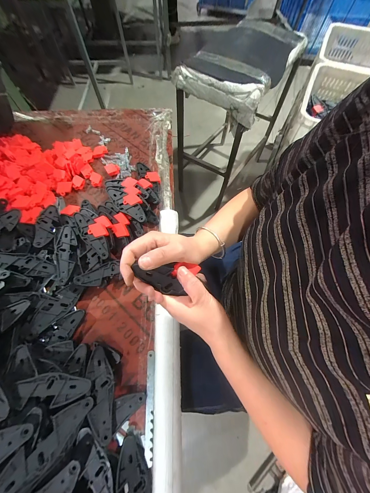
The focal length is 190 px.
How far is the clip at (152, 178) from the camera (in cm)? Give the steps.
Edges: (144, 177), (160, 177)
True size ≈ 4.1 cm
Size in the image = 160 − 144 = 16 px
Depth = focal length × true size ÷ size in the image = 190 × 4.1 ÷ 16 = 48.7 cm
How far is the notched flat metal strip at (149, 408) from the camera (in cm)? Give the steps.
Edges: (151, 350), (148, 464)
True size ≈ 18.7 cm
Size in the image = √((151 − 148)² + (464 − 350)²) = 114 px
Depth = focal length × true size ÷ size in the image = 190 × 18.7 ÷ 114 = 31.2 cm
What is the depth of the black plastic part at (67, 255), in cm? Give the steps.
Edges: (67, 224), (62, 286)
True size ≈ 12.6 cm
Size in the image = √((67 − 62)² + (286 − 224)²) = 62 px
Depth = focal length × true size ÷ size in the image = 190 × 12.6 ÷ 62 = 38.6 cm
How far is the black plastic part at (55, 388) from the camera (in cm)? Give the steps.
Edges: (20, 401), (91, 382)
True size ≈ 11.1 cm
Size in the image = √((91 − 20)² + (401 − 382)²) = 73 px
Depth = focal length × true size ÷ size in the image = 190 × 11.1 ÷ 73 = 28.9 cm
